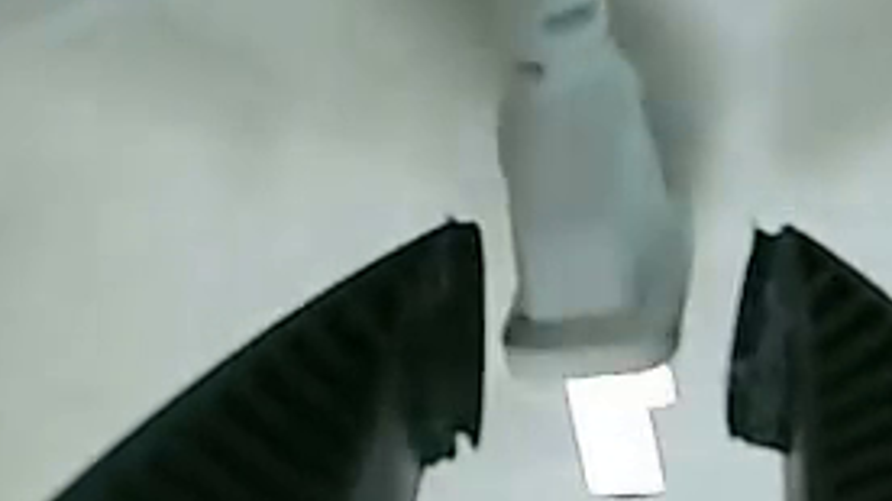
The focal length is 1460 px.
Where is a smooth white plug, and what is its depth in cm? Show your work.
Location: (602, 237)
Opposite edges: (498, 128), (647, 123)
Size in the image = sqrt((647 - 498)**2 + (128 - 123)**2) = 149 px
True size ~ 1.3 cm
Depth = focal length * true size / size in the image = 1460 * 1.3 / 149 = 12.7 cm
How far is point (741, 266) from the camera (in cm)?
13.9
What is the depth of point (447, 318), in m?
0.12
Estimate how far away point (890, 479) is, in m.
0.10
